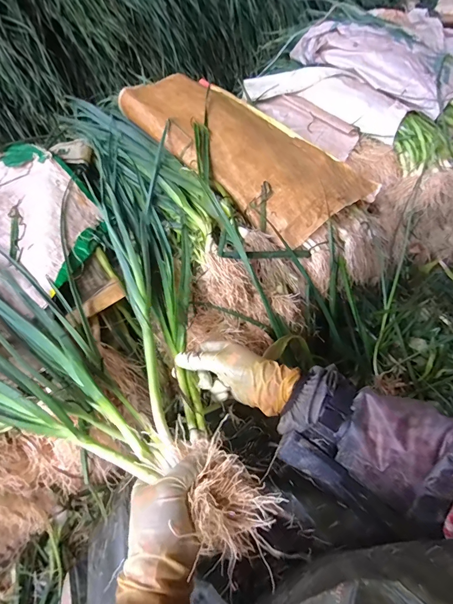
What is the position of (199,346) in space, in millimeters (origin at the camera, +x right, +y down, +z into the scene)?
(-37, 61, 473)

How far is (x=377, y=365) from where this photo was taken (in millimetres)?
755

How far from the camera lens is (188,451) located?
363 mm

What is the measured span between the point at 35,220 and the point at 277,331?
1.599 ft

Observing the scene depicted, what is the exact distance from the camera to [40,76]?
3.606 ft

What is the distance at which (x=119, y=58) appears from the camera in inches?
47.88

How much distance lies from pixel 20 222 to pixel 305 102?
30.80 inches

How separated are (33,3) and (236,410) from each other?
1.397 metres

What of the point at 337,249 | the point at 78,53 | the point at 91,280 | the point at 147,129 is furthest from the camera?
the point at 78,53

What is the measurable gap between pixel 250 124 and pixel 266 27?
1.037 meters

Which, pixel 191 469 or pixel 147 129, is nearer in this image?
pixel 191 469

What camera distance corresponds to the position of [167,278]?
0.547 metres

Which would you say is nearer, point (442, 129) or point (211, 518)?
point (211, 518)

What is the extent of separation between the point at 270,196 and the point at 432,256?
0.757m

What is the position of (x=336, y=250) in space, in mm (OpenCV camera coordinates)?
(211, -98, 666)

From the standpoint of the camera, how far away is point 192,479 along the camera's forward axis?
324 millimetres

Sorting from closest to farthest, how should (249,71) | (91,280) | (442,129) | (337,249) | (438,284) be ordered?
(91,280) < (337,249) < (442,129) < (438,284) < (249,71)

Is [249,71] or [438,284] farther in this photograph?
[249,71]

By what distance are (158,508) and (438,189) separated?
856 millimetres

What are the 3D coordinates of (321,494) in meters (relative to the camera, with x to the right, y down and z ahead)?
(0.115, 0.233, 0.420)

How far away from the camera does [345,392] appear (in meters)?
0.385

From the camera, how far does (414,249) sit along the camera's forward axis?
3.316 feet

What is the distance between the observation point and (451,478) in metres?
0.306
